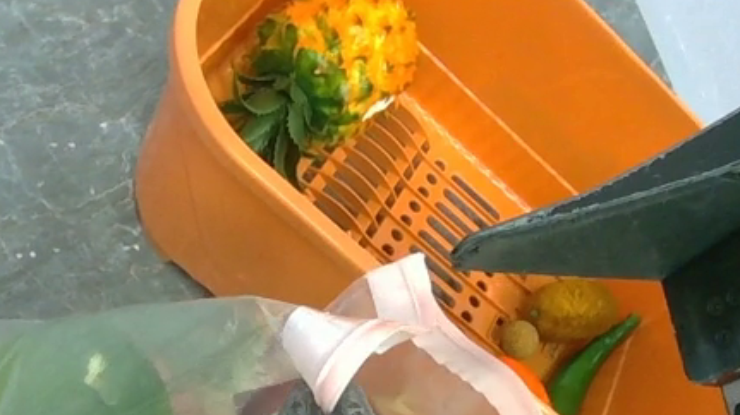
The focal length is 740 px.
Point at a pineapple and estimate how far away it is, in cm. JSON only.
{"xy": [327, 71], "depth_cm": 43.6}
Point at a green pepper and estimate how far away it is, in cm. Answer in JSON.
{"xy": [574, 379], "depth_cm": 53.0}
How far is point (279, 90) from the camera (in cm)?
44.4
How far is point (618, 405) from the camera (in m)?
0.508
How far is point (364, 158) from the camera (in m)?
0.535
